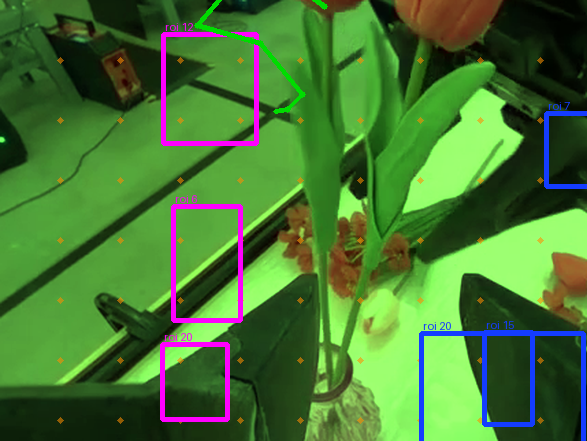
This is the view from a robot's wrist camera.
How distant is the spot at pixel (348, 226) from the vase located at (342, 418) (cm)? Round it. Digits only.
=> 19
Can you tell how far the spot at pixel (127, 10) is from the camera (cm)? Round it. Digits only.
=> 308
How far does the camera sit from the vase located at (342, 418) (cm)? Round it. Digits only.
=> 27
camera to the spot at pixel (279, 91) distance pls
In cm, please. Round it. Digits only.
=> 235
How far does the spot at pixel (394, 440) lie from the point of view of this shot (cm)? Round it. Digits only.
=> 32
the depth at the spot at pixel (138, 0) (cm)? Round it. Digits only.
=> 308
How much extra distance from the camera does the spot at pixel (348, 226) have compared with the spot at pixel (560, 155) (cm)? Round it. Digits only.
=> 27
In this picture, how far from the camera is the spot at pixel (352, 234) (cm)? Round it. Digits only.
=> 42
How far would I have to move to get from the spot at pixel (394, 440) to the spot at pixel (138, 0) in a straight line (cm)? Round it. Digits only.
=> 338
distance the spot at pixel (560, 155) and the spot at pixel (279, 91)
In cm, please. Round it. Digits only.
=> 230
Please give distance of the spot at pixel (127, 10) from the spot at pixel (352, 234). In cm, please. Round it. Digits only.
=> 322
